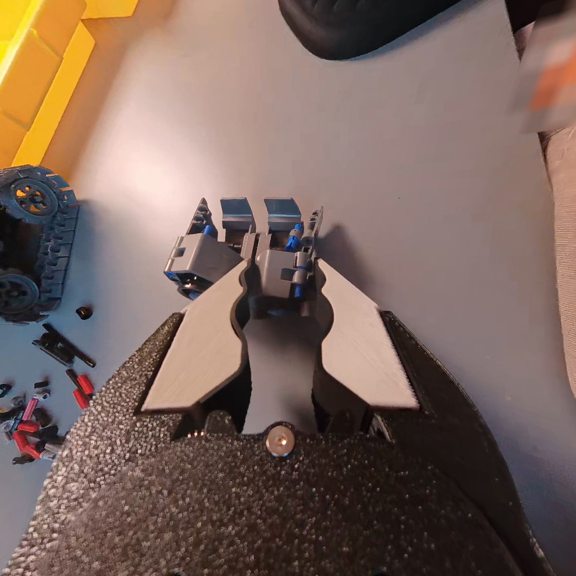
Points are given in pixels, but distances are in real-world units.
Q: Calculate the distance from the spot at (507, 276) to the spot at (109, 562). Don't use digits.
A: One hundred ninety-one millimetres
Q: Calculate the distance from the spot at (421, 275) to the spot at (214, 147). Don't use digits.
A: One hundred eighty-eight millimetres
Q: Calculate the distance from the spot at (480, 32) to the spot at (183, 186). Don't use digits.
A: Two hundred forty-five millimetres
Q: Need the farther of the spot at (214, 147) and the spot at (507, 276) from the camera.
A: The spot at (214, 147)
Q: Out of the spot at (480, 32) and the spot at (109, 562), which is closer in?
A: The spot at (109, 562)
